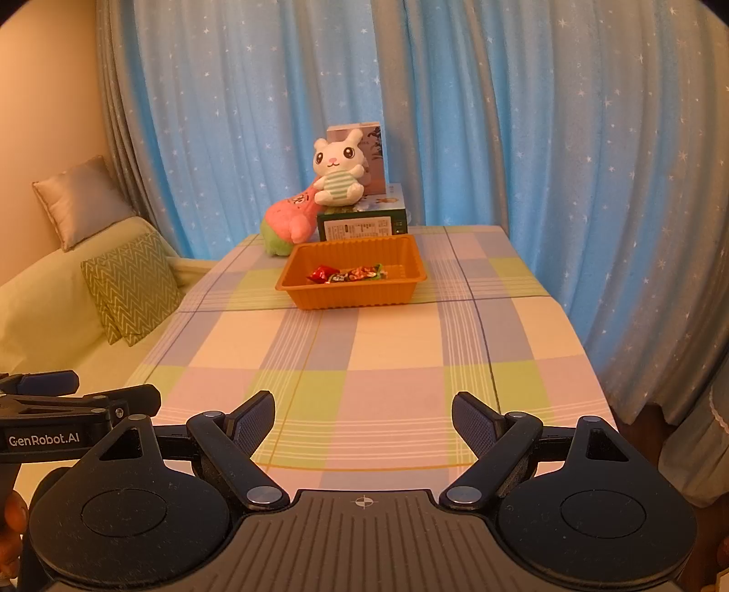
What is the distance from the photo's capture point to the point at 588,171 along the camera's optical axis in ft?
2.41

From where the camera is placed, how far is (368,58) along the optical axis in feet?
2.63

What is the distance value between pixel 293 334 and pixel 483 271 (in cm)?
42.2

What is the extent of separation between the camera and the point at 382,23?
0.67 meters

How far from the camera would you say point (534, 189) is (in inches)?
34.58

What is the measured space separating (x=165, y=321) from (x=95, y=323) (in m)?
0.34

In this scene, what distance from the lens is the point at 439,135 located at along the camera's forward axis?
0.90 metres

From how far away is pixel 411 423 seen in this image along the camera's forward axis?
42.1cm

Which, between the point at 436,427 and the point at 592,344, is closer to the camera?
the point at 436,427

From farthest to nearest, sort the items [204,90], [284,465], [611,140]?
[204,90] → [611,140] → [284,465]

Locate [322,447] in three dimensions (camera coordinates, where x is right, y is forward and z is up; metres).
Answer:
(-0.051, 0.403, -0.166)

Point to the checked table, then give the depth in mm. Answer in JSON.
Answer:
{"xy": [392, 346], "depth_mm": 550}

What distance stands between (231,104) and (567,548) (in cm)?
137.4

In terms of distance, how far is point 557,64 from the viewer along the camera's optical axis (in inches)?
24.44

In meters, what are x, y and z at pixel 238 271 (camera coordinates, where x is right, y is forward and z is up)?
(-0.322, 0.832, 0.112)

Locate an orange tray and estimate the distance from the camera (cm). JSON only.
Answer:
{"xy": [378, 293], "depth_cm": 61.5}

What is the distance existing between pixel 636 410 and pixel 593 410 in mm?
1039

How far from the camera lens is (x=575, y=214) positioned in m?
0.82
